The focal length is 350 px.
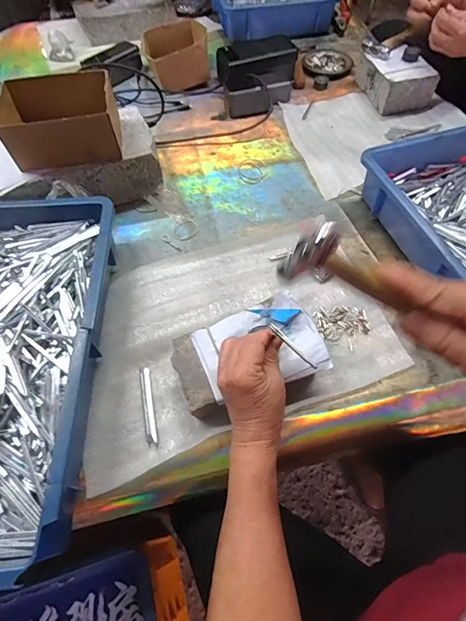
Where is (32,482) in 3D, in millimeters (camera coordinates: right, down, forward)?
(-201, 172, 349)

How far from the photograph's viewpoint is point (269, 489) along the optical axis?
11.76 inches

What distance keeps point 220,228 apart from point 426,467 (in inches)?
17.22

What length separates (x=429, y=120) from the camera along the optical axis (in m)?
0.664

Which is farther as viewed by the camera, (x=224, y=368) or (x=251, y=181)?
(x=251, y=181)

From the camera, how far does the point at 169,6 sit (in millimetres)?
825

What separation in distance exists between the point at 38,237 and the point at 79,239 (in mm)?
60

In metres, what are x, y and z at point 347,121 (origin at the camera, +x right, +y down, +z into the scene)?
(0.223, -0.368, 0.677)

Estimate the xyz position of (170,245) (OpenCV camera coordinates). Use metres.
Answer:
(-0.096, -0.099, 0.531)

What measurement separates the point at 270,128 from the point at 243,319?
45.5 centimetres

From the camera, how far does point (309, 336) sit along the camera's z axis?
0.404 metres

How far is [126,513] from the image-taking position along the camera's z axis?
399 mm

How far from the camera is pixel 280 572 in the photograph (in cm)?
26.6

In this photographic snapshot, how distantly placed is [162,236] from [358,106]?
1.608ft

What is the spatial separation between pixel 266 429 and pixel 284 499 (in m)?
0.610

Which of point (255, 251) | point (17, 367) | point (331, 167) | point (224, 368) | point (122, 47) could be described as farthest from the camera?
point (122, 47)

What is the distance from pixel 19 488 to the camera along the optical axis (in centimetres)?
34.5

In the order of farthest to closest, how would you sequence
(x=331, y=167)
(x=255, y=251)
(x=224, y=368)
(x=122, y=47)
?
(x=122, y=47) → (x=331, y=167) → (x=255, y=251) → (x=224, y=368)

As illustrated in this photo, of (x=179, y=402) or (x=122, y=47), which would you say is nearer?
(x=179, y=402)

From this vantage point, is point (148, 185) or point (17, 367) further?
point (148, 185)

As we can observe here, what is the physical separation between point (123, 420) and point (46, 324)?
148 mm

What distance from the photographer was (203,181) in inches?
23.62

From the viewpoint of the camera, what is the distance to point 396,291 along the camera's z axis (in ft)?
0.742
